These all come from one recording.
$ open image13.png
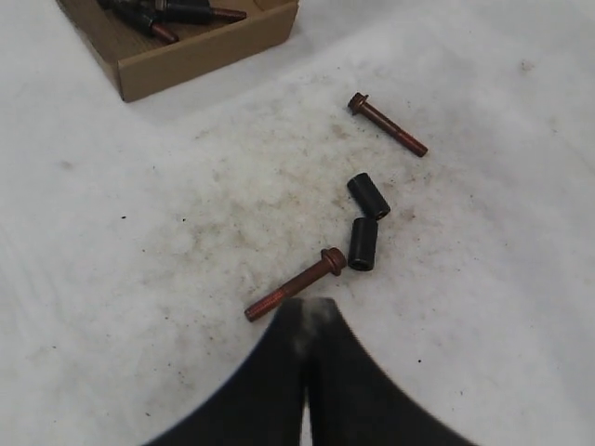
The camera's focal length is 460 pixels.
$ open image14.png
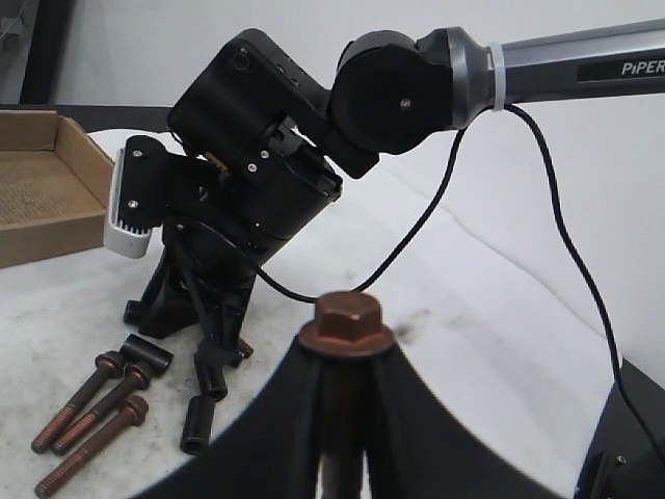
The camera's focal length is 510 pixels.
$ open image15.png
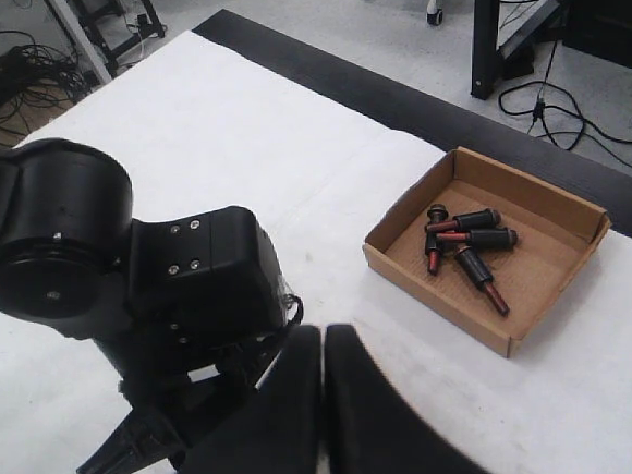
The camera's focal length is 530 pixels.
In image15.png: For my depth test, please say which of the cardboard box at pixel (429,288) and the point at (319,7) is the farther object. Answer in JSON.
{"estimate": "point at (319,7)"}

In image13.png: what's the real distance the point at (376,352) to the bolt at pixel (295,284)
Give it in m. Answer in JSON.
{"estimate_m": 0.067}

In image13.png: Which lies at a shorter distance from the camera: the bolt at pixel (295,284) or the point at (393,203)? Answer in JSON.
{"estimate": "bolt at pixel (295,284)"}

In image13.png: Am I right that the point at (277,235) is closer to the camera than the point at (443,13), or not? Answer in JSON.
{"estimate": true}

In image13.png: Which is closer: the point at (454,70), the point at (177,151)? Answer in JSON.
{"estimate": "point at (177,151)"}

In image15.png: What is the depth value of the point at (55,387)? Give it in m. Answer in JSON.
{"estimate_m": 0.519}

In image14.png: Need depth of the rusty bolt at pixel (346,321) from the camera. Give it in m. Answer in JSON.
{"estimate_m": 0.103}

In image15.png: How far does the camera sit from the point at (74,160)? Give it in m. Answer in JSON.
{"estimate_m": 0.248}

